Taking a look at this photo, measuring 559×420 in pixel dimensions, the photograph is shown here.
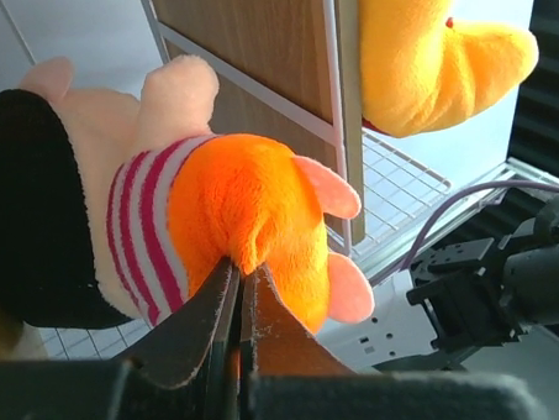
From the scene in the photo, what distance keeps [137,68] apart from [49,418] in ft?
1.333

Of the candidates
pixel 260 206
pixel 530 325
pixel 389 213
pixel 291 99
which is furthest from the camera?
pixel 389 213

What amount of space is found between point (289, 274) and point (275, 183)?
27 mm

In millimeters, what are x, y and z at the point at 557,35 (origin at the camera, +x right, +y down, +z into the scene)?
(1054, -663, 1802)

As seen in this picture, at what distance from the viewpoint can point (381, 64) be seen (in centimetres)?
18.3

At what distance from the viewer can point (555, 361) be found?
2646 mm

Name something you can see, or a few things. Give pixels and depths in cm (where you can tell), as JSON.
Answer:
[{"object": "black-haired doll", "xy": [115, 213]}, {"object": "shelf", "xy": [238, 3], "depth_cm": 22.0}]

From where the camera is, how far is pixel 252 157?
0.144 m

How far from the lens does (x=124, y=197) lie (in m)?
0.157

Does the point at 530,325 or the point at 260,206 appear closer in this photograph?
the point at 260,206

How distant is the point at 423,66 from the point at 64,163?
0.489 feet

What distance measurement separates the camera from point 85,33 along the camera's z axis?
36.0 centimetres

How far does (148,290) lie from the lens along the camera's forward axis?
0.502 ft

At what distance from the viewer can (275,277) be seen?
0.454 feet

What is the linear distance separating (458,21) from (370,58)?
0.051 meters

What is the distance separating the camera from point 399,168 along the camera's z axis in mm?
656

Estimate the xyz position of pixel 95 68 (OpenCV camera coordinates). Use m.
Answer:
(-0.148, -0.113, 0.377)
